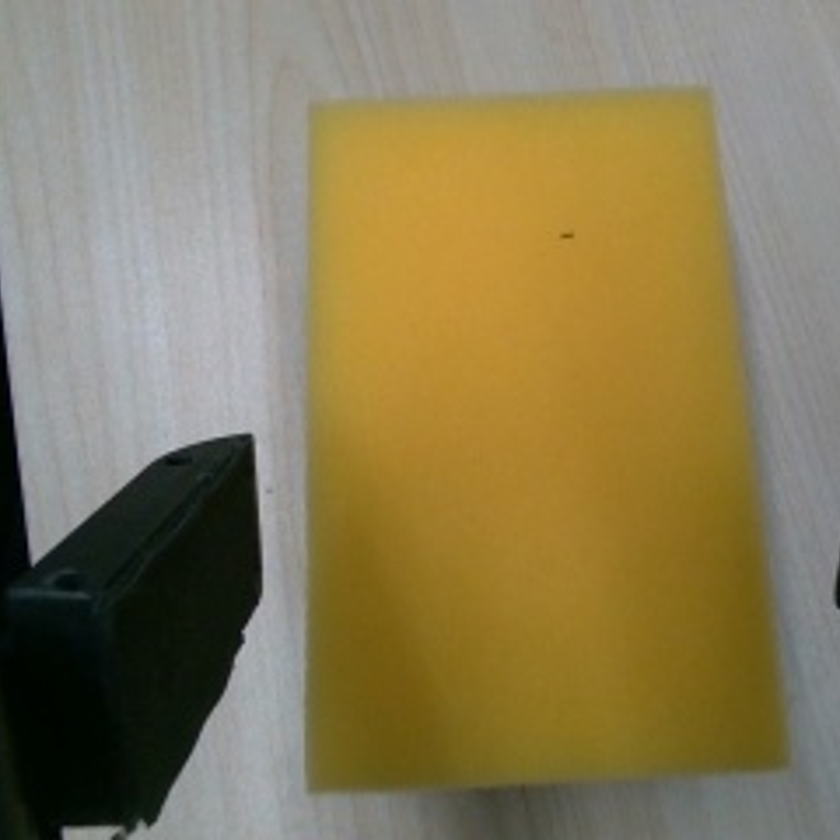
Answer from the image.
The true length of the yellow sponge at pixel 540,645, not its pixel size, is 0.108 m.
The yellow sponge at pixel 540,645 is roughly 0.068 m across.
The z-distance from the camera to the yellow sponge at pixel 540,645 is 0.111 m.
